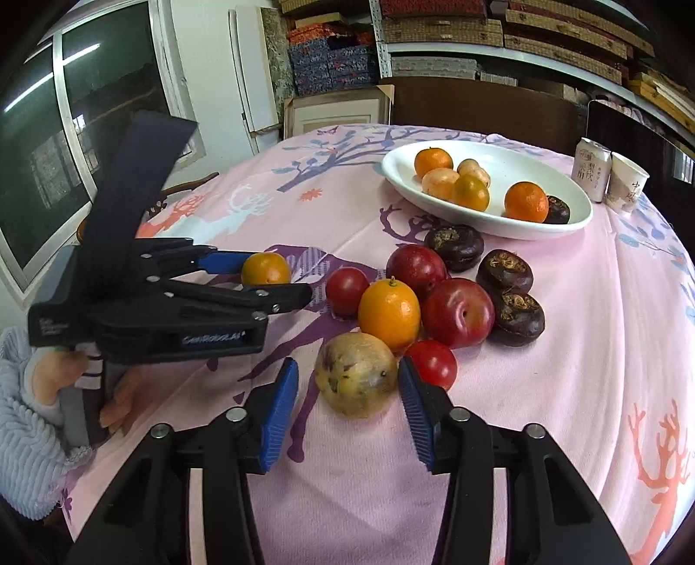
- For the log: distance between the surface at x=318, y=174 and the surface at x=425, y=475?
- ~38.2 centimeters
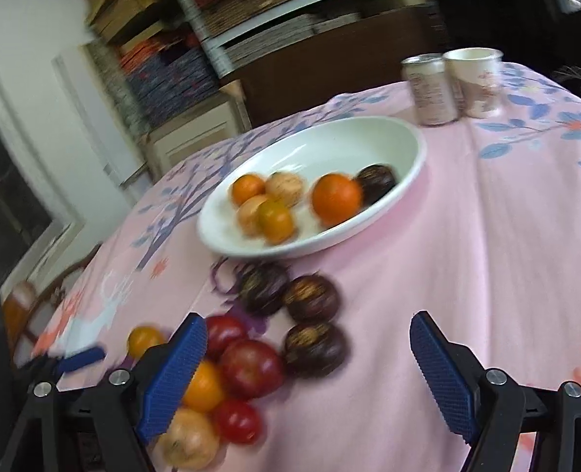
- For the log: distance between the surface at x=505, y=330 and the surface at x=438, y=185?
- ~16.0 centimeters
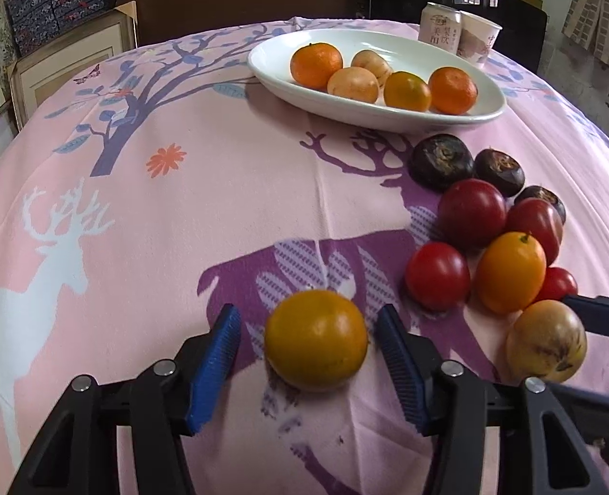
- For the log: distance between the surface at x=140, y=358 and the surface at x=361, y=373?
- ~9.7 centimeters
